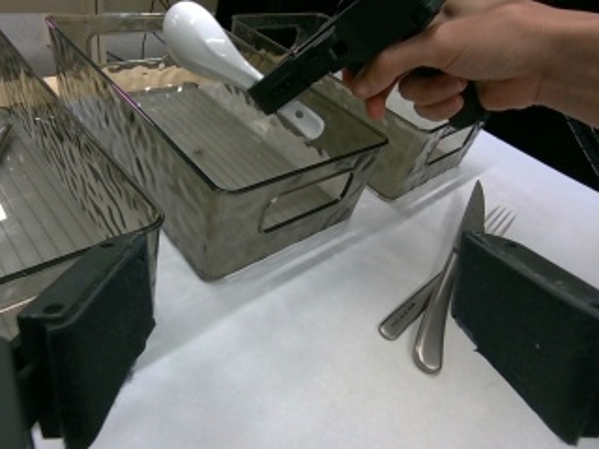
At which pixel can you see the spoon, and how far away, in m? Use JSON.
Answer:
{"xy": [208, 43], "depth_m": 0.266}

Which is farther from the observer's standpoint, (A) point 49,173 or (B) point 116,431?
(A) point 49,173

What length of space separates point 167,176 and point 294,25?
0.357 m

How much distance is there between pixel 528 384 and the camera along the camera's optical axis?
0.257ft

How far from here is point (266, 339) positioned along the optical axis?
0.242m

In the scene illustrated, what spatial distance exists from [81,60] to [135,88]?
12.3cm

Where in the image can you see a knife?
(444, 289)

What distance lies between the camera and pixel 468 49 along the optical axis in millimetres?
230

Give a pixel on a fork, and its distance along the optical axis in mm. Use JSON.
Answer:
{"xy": [493, 219], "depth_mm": 406}

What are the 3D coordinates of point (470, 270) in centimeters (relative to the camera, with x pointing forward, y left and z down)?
(9.2, -3.8, 1.0)

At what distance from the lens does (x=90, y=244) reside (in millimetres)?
255

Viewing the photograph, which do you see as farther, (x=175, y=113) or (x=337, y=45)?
(x=175, y=113)

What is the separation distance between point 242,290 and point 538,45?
0.717 ft

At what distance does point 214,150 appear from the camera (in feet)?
1.217

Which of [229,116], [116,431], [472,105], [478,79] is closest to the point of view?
[116,431]

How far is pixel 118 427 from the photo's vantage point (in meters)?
0.185

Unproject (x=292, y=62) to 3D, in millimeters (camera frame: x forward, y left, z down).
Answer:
(257, 5, -102)

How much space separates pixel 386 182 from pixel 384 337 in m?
0.160

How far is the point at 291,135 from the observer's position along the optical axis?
37.7 cm

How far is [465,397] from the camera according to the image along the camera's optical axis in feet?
0.813
